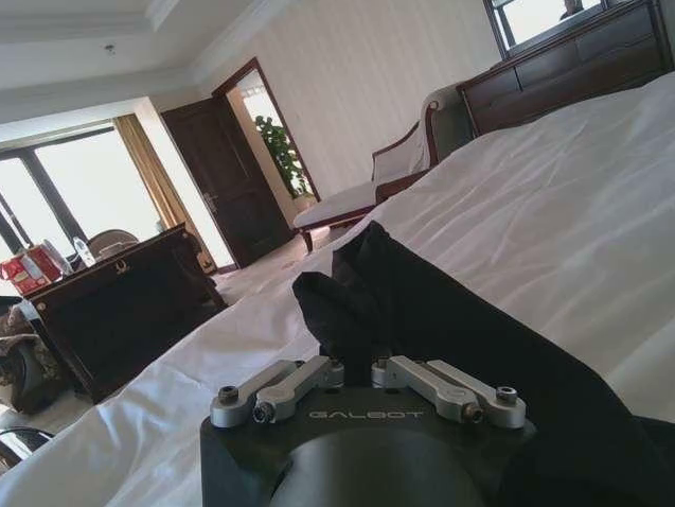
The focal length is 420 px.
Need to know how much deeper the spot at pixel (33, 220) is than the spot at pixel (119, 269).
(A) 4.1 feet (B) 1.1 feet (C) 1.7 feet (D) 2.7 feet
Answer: (A) 4.1 feet
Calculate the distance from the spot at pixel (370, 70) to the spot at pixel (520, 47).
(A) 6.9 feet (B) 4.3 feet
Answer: (B) 4.3 feet
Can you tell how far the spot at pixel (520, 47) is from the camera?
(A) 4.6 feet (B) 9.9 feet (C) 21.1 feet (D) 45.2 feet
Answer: (B) 9.9 feet
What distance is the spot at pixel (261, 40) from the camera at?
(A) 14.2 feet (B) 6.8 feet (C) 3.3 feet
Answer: (A) 14.2 feet
